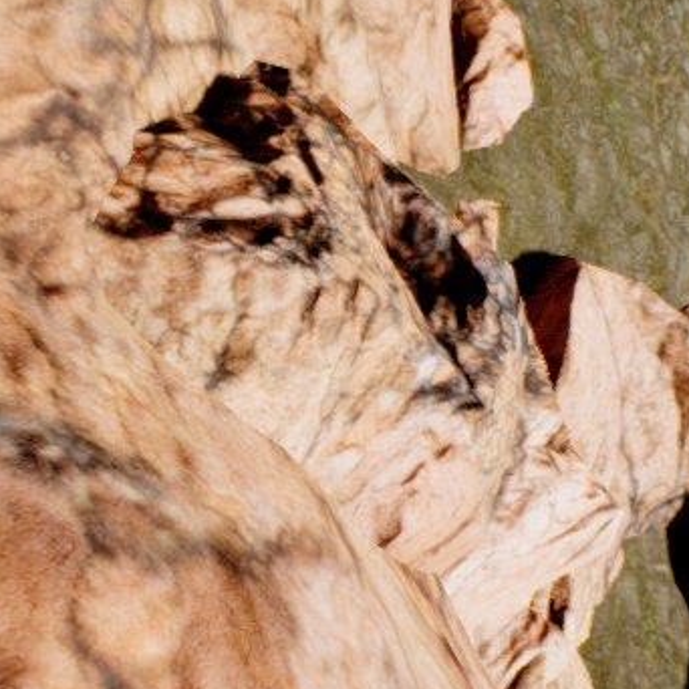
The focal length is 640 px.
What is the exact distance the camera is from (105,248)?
4632mm

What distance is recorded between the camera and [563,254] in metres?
15.6

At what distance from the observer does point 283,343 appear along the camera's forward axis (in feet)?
16.5

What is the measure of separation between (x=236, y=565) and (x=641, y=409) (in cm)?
1495

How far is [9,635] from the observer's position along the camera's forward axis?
1921mm

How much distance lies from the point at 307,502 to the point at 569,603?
29.6ft

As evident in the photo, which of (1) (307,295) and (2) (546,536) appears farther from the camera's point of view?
(2) (546,536)

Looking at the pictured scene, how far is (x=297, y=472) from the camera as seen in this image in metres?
4.90

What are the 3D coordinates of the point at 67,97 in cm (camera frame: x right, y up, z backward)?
(-220, 192, -502)

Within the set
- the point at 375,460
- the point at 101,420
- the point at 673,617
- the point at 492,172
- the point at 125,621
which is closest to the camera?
the point at 125,621

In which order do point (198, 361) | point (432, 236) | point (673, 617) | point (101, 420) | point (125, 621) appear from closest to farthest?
point (125, 621)
point (101, 420)
point (198, 361)
point (432, 236)
point (673, 617)

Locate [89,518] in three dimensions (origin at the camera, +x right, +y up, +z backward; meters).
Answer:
(-1.11, -0.76, -2.61)

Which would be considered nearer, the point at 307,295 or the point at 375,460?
the point at 307,295

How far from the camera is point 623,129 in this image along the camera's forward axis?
18.7 metres

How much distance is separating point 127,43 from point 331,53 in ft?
13.5

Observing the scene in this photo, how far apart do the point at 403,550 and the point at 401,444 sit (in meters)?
1.24

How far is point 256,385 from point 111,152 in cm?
222

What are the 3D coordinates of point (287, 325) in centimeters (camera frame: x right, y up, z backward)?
(-47, 13, -505)

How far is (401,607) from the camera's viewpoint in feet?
16.5

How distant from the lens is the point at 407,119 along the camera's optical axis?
40.9 feet

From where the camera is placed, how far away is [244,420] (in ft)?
16.1

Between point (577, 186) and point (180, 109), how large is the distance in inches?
485

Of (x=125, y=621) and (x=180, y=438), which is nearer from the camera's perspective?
(x=125, y=621)
